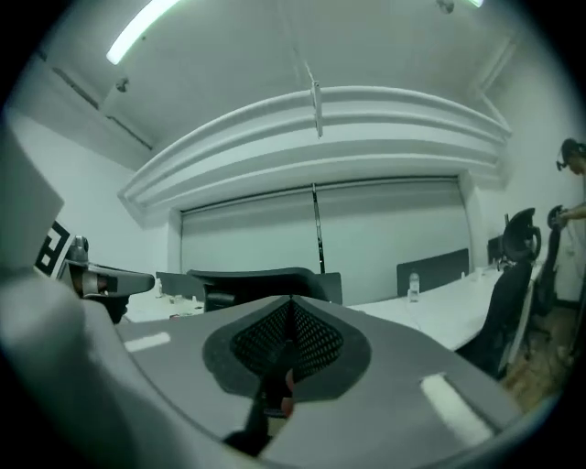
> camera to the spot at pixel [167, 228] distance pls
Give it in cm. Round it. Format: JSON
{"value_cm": 132}
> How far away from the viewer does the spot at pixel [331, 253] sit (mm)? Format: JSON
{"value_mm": 1150}
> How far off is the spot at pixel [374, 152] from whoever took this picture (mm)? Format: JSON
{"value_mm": 1000}
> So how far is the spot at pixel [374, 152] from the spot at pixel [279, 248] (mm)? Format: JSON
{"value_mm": 1201}
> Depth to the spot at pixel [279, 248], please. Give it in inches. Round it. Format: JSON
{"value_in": 49}
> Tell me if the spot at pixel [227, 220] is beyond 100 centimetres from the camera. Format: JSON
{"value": true}
